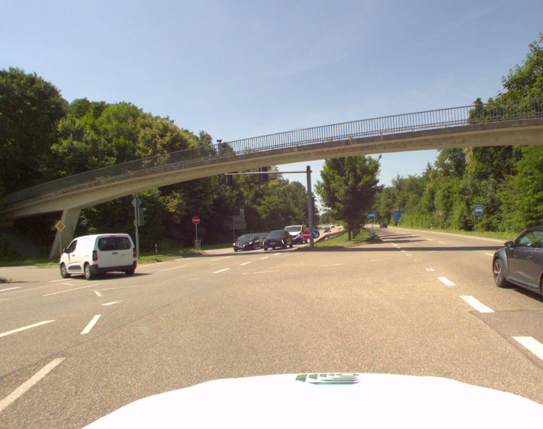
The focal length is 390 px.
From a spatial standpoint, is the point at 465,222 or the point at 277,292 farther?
the point at 465,222

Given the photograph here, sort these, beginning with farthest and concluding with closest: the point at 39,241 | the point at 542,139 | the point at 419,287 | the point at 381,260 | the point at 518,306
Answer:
the point at 39,241, the point at 542,139, the point at 381,260, the point at 419,287, the point at 518,306

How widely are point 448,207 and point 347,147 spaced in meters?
34.9

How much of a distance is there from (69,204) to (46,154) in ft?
29.7

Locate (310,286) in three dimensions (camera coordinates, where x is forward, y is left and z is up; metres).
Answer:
(9.91, -1.05, -1.83)

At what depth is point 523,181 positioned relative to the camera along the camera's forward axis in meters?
28.5

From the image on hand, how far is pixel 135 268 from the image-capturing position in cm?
1650

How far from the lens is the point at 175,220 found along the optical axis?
146ft

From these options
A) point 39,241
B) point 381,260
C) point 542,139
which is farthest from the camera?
point 39,241

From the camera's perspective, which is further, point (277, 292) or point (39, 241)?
point (39, 241)

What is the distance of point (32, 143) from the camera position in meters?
43.1

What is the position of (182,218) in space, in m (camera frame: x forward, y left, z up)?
(49.94, 10.56, -0.52)

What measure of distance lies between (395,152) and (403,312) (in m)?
17.4

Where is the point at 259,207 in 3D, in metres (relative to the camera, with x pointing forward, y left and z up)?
(80.54, 1.96, 1.29)

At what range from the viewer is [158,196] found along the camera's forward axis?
150 ft

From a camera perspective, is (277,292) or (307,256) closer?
(277,292)

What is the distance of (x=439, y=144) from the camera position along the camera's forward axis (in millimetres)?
20028

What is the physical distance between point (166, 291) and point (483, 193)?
122 feet

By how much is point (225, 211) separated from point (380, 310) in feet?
167

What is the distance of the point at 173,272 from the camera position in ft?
57.3

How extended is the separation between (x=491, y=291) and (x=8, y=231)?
46.3 m

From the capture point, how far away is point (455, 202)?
49.1 m

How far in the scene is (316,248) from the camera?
2594 centimetres
